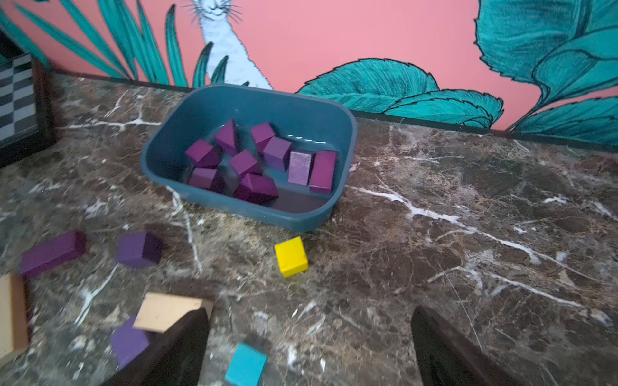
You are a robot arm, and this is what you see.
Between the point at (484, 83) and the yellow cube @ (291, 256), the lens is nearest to the yellow cube @ (291, 256).
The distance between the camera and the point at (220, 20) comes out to 34.2 cm.
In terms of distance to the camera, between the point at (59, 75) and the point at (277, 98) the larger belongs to the point at (59, 75).
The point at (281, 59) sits 36.5 cm from the camera.
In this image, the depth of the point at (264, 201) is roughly 29.1 cm.
